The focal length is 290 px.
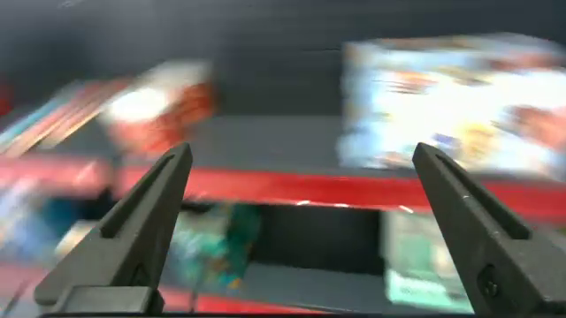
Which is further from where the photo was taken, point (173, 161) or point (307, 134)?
point (307, 134)

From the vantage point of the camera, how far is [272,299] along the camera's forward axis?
0.623 m

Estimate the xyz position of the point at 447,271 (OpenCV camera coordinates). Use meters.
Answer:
(0.335, 0.221, 0.593)

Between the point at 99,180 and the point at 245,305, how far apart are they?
1.278 ft

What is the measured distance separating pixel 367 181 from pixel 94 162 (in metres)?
0.370

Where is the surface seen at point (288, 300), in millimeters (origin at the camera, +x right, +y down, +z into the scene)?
(10, 292, 618)

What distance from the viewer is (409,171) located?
13.38 inches

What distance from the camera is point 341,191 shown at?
0.357 meters

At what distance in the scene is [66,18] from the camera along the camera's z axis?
585 mm

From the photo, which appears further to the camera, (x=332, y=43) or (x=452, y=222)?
(x=332, y=43)

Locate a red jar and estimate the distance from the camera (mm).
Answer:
[159, 110], 370 mm

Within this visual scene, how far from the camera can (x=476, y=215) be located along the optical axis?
0.290 ft

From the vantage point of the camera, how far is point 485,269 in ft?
0.273

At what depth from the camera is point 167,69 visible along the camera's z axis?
457mm

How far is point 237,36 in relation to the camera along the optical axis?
1.826 feet

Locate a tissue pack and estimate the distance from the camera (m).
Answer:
(451, 102), 0.289 m

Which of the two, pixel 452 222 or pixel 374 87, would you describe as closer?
pixel 452 222

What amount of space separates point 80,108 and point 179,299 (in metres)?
0.436

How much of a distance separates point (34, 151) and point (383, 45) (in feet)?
1.749
